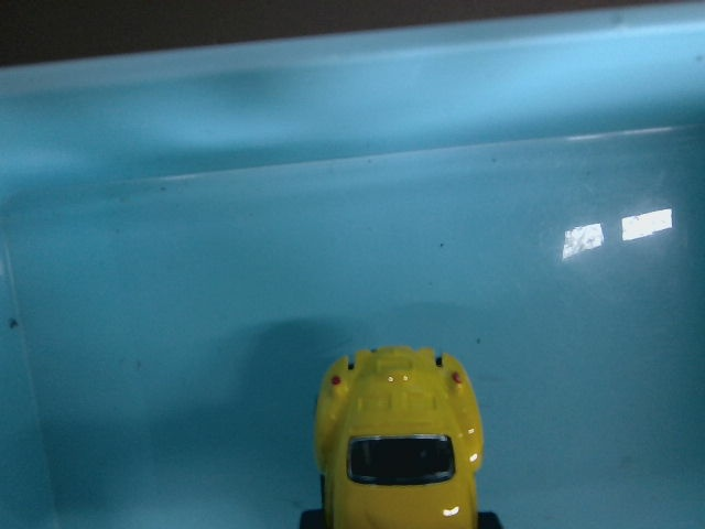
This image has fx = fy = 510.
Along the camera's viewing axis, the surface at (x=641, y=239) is 190 mm out.
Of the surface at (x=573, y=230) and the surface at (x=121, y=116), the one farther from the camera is the surface at (x=573, y=230).
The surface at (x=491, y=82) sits 121 mm from the camera.
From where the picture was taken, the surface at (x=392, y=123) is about 150 mm away.
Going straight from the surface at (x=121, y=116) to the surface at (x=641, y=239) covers 179 mm.
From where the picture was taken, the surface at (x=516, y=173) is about 186 mm away.
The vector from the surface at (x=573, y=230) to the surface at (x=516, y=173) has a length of 30 mm.
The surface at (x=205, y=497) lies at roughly 195 mm from the camera.
